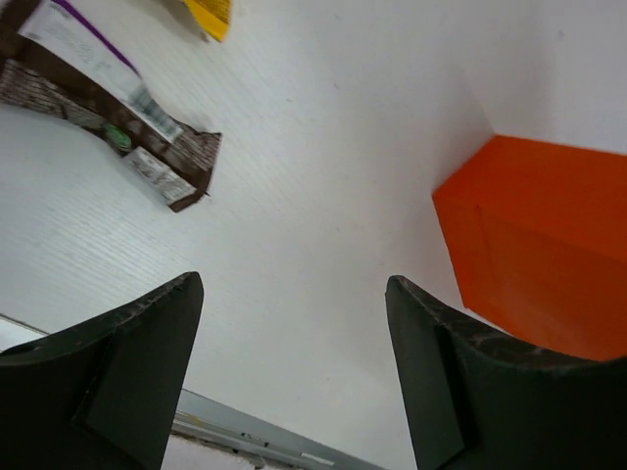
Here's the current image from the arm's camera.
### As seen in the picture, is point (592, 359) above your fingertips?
No.

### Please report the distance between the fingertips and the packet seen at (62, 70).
15.3 cm.

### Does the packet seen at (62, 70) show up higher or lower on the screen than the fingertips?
Higher.

